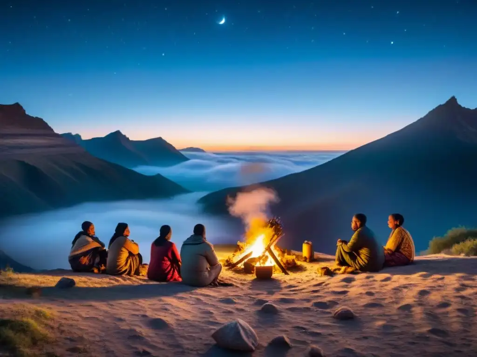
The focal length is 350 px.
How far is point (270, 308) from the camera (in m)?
5.234
